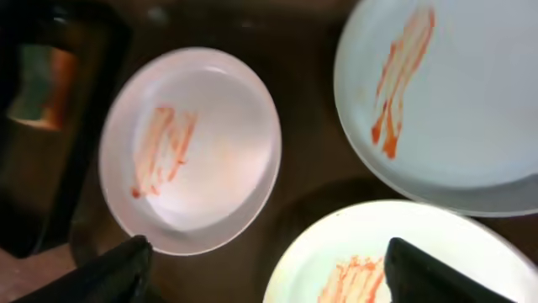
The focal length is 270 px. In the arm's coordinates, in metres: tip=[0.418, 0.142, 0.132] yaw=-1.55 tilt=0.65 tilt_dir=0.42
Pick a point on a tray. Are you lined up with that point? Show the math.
Tray: at (311, 194)
Going straight down, the gripper lands at: (314, 218)
Gap right in the picture ≈ -0.003 m
Gap up in the picture ≈ 0.021 m
Picture right, in the arm's axes = (cos(yaw), sin(yaw)) = (cos(-1.55), sin(-1.55)) = (0.021, -1.000)
Picture up, in the arm's axes = (-sin(yaw), cos(yaw)) = (1.000, 0.021)
Move = gap right × picture right + gap up × picture up = -0.003 × (0.021, -1.000) + 0.021 × (1.000, 0.021) = (0.021, 0.003) m
Goal = tip + move = (0.418, 0.142) + (0.021, 0.003) = (0.439, 0.145) m
Length of the move = √(0.021² + 0.003²) = 0.021 m
Lined up (within 0.02 m)? 0.021 ≥ 0.02, so no
